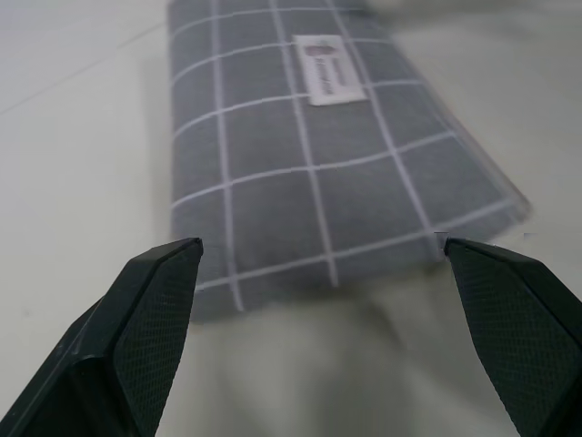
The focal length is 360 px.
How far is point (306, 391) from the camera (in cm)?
11.0
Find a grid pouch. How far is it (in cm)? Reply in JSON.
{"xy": [310, 174], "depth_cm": 13.0}
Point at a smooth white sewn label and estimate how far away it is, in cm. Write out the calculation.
Position in the image: (326, 68)
Edge pixels: (304, 74), (351, 62)
Size in the image = sqrt((351 - 304)**2 + (74 - 62)**2) = 49 px
Actual size ~ 2.3 cm
Depth = focal length * actual size / size in the image = 360 * 2.3 / 49 = 16.9 cm
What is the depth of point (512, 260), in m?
0.075
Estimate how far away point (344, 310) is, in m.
0.121
